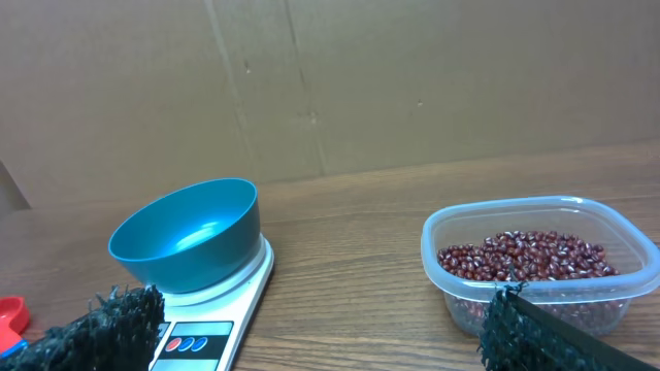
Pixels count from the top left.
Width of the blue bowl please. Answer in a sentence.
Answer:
It's about 13.8 cm across.
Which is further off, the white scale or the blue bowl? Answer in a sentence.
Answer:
The more distant is the blue bowl.
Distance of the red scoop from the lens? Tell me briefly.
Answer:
Depth: 40.7 cm.
